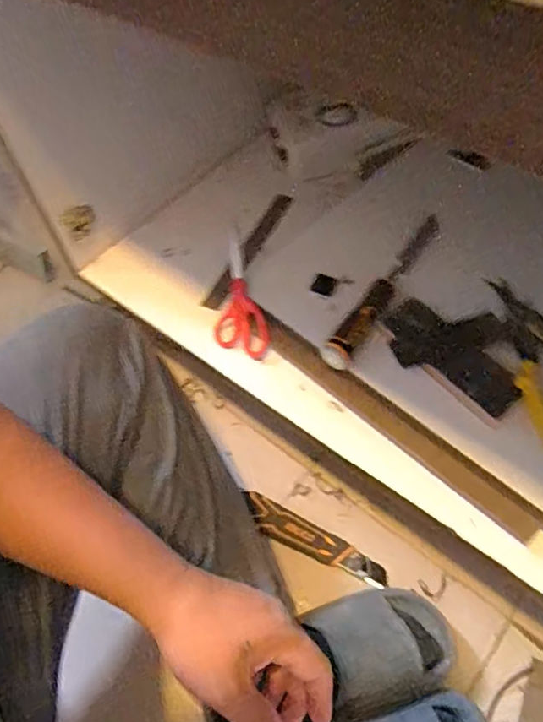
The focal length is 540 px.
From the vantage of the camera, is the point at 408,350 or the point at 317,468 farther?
the point at 317,468

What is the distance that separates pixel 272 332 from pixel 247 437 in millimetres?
190

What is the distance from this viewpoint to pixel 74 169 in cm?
94.2

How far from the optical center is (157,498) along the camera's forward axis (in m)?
0.505

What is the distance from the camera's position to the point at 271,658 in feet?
1.127

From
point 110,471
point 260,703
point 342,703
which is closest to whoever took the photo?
point 260,703

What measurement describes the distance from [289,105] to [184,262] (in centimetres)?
31.5

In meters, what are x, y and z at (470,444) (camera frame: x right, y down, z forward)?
(0.214, 0.090, 0.576)

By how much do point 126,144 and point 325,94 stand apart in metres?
0.342

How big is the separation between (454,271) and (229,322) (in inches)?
11.74

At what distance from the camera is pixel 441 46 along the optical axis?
781mm

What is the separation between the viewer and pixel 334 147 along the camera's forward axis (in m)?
0.887

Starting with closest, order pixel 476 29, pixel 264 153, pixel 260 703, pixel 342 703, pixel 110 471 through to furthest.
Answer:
1. pixel 260 703
2. pixel 110 471
3. pixel 342 703
4. pixel 476 29
5. pixel 264 153

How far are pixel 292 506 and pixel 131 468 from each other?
1.049 feet

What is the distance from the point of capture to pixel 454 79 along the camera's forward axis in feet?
2.583

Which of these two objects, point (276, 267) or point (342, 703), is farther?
point (276, 267)

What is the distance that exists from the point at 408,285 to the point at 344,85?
36.9 cm

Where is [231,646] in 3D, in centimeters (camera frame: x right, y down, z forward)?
(-2.5, 18.1, 33.5)

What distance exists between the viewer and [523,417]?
0.557 metres

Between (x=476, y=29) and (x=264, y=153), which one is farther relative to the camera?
(x=264, y=153)

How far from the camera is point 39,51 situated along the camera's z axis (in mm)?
692

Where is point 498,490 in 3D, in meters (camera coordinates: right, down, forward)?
(0.238, 0.136, 0.560)

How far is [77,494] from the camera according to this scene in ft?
1.120
